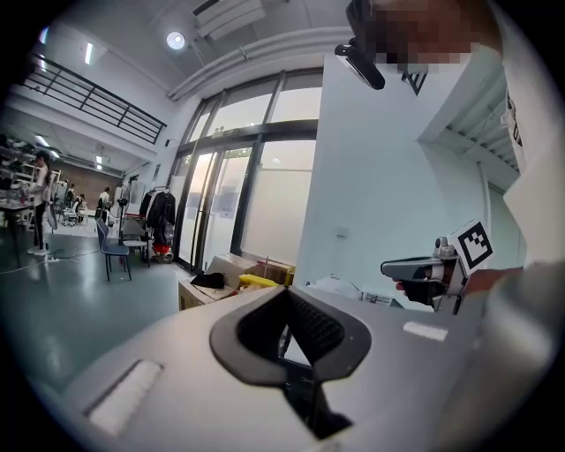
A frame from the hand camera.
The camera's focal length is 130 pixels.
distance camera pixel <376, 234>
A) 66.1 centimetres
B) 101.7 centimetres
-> B) 101.7 centimetres
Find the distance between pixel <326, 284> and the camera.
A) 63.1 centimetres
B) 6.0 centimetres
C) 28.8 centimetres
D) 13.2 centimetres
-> A) 63.1 centimetres
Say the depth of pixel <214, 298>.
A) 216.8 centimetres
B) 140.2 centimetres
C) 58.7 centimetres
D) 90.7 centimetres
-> D) 90.7 centimetres
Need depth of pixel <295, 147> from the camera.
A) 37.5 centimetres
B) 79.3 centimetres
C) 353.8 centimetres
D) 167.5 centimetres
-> D) 167.5 centimetres
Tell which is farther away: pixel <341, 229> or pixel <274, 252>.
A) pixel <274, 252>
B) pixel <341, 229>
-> A) pixel <274, 252>
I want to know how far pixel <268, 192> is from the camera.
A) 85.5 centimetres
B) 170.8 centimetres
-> B) 170.8 centimetres
